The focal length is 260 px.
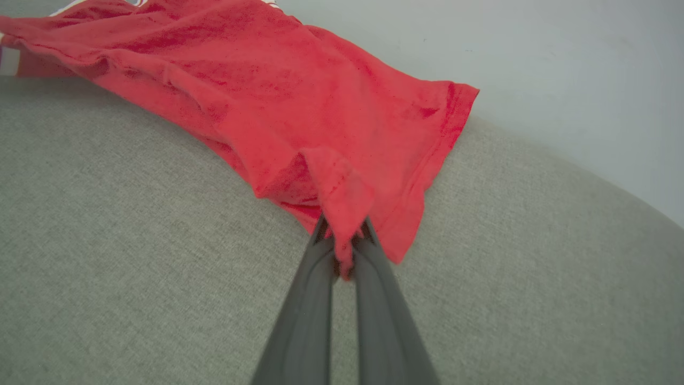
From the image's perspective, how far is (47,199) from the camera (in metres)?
0.164

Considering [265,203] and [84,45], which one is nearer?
[265,203]

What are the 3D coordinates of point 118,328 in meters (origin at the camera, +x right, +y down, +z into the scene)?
(-0.120, 0.077, 0.136)

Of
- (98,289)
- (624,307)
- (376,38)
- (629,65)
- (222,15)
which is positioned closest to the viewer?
(98,289)

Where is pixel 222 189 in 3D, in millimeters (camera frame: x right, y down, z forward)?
(-83, 1, 184)

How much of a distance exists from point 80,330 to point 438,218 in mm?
231

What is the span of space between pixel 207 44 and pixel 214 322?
9.59 inches

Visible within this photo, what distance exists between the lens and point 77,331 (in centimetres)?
13.3

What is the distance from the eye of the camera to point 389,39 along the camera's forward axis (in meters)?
0.447

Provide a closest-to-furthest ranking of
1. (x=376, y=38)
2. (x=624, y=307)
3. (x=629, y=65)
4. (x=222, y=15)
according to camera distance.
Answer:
(x=624, y=307)
(x=222, y=15)
(x=629, y=65)
(x=376, y=38)

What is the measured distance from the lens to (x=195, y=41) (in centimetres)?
24.5

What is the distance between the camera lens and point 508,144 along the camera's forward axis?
27.5 centimetres

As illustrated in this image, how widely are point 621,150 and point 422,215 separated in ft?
1.368

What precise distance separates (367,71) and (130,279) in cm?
26.6

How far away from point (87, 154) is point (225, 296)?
0.150m

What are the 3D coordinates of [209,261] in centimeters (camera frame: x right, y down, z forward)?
(-8.0, 4.5, 15.8)

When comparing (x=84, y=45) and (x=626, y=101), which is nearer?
(x=84, y=45)

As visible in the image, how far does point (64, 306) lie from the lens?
13.7cm

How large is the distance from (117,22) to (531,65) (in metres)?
0.508

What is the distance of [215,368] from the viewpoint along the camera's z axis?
0.438ft

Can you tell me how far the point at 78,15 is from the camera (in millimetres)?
250

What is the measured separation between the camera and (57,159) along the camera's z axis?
0.589 feet

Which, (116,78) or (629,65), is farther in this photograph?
(629,65)
